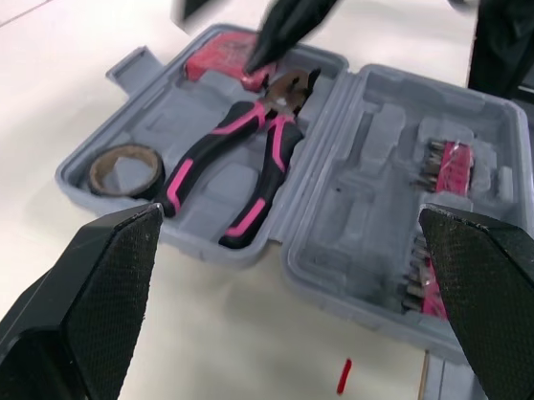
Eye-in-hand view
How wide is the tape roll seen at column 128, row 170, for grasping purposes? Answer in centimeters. 4.2 centimeters
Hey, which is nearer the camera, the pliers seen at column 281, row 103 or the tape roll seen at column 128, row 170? The tape roll
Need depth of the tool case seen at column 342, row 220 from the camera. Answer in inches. 8.3 inches
